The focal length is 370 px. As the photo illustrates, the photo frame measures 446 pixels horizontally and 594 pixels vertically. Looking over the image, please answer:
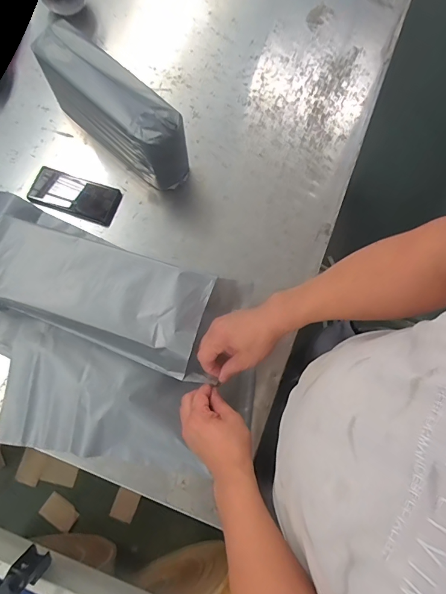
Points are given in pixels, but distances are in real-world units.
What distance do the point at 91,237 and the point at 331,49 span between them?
685 millimetres

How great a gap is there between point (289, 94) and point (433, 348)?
0.712 m

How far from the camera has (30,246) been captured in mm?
570

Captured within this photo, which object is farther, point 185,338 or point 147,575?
point 147,575

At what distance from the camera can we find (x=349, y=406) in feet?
1.060

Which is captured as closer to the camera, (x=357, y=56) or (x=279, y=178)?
(x=279, y=178)

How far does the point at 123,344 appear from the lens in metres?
0.555

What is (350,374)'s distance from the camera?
35.4 cm

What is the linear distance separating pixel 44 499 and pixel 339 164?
1.455 meters

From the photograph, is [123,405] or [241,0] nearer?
[123,405]

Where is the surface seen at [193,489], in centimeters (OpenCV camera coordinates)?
(-4.7, 30.8, 59.2)

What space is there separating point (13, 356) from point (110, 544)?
0.869 m

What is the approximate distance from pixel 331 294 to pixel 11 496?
140.0cm

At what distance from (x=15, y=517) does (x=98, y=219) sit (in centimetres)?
118.8

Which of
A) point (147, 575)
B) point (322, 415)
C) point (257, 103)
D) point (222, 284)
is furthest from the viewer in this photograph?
point (147, 575)

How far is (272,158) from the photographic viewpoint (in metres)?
0.754

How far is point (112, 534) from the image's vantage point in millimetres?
1325

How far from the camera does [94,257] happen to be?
569mm

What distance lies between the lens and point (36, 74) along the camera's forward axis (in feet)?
2.626

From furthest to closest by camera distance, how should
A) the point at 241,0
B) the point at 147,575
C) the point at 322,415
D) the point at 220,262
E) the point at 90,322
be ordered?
1. the point at 147,575
2. the point at 241,0
3. the point at 220,262
4. the point at 90,322
5. the point at 322,415

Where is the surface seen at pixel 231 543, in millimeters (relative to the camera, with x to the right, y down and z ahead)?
(10, 282, 425)

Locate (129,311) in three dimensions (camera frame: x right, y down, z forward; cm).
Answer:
(-13.9, 2.1, 55.0)

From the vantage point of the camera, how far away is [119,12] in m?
0.873
